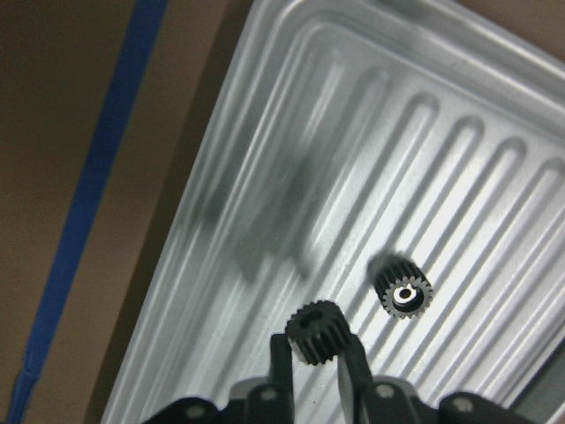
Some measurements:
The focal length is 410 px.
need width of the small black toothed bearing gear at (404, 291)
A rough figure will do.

0.02 metres

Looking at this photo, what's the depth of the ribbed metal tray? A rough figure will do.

0.16 metres

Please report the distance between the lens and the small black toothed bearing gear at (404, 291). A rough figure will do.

0.17 metres

